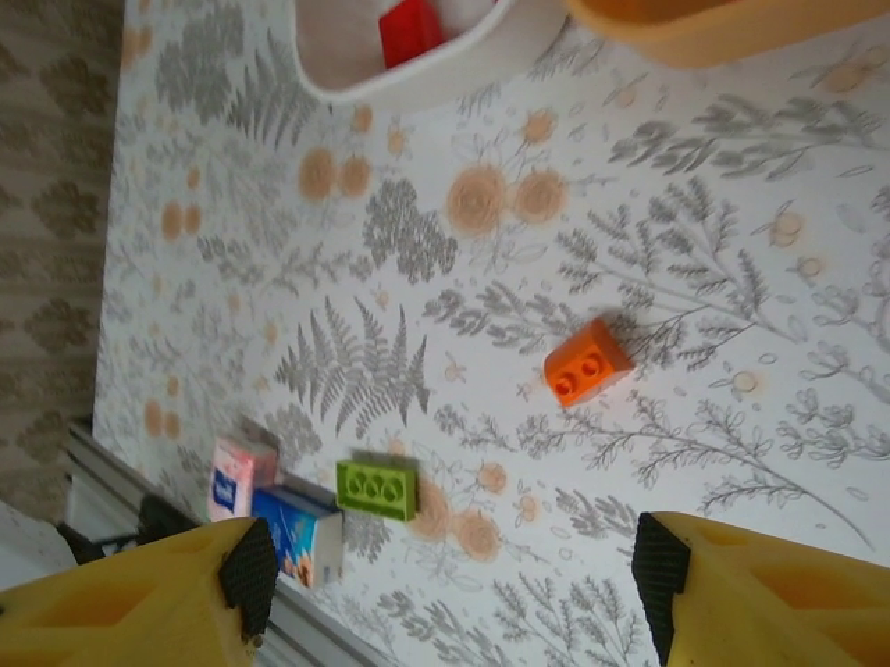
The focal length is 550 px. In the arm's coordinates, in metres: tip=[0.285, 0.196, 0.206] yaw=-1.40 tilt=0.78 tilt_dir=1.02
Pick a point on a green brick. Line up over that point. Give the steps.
Green brick: pixel (374, 488)
Spot straight below the gripper: (703, 420)
Gap right in the image ≈ -0.203 m
Gap up in the image ≈ -0.054 m
Image right, in the arm's axes = (cos(yaw), sin(yaw)) = (cos(-1.40), sin(-1.40)) = (0.170, -0.985)
Image up, in the arm's axes = (-sin(yaw), cos(yaw)) = (0.985, 0.170)
Move = gap right × image right + gap up × image up = -0.203 × (0.170, -0.985) + (-0.054) × (0.985, 0.170) = (-0.088, 0.191) m
New position = tip + move = (0.285, 0.196) + (-0.088, 0.191) = (0.197, 0.387) m
Length of the move = √((-0.088)² + 0.191²) = 0.210 m
Lined up before moving (within 0.02 m)? 0.210 ≥ 0.02, so no
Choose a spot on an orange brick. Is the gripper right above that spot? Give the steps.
Orange brick: pixel (587, 361)
Spot straight below the gripper: (703, 420)
Gap right in the image ≈ -0.042 m
Gap up in the image ≈ 0.029 m
Image right, in the arm's axes = (cos(yaw), sin(yaw)) = (cos(-1.40), sin(-1.40)) = (0.170, -0.985)
Image up, in the arm's axes = (-sin(yaw), cos(yaw)) = (0.985, 0.170)
Move = gap right × image right + gap up × image up = -0.042 × (0.170, -0.985) + 0.029 × (0.985, 0.170) = (0.021, 0.046) m
New position = tip + move = (0.285, 0.196) + (0.021, 0.046) = (0.306, 0.242) m
Length of the move = √(0.021² + 0.046²) = 0.051 m
Lined up (within 0.02 m)? 0.051 ≥ 0.02, so no
